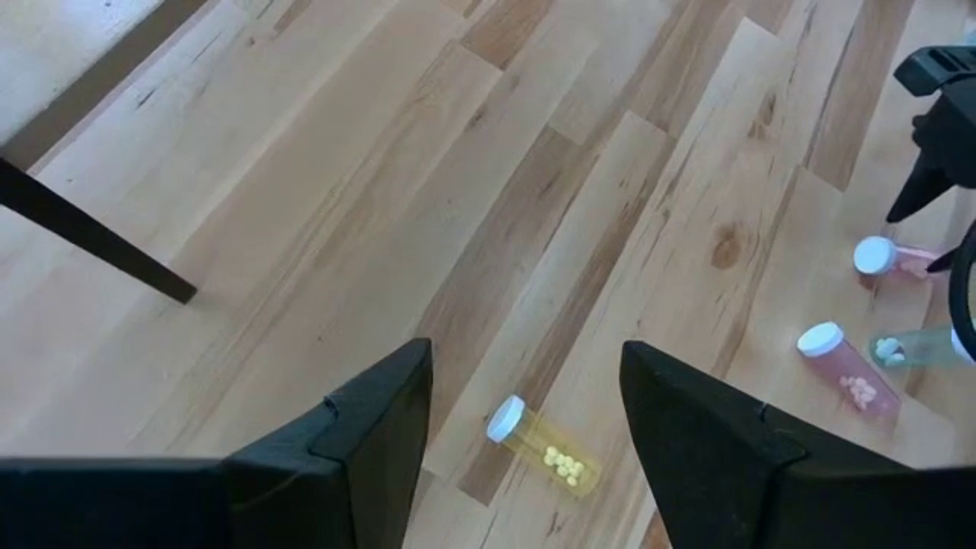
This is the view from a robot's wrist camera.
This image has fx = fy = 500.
- Let me check the distance from the pink medicine bottle @ <831, 356> to the yellow bottle @ <520, 429>. (in cm) No need to be exact.
- ~21 cm
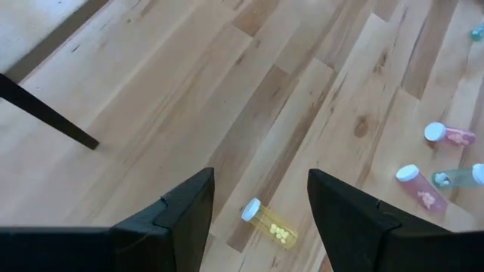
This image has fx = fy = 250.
- Let me check the distance from the yellow bottle @ <258, 214> to the pink medicine bottle @ <417, 187>. (in cm) No need to be exact.
- ~22 cm
